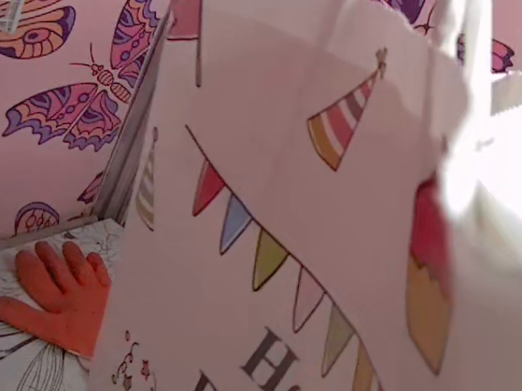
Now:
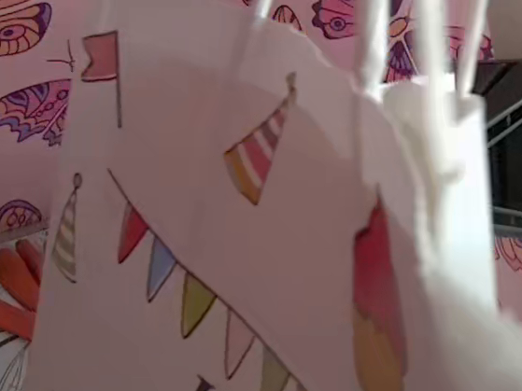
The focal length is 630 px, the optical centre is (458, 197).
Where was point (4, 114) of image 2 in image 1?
[26, 116]
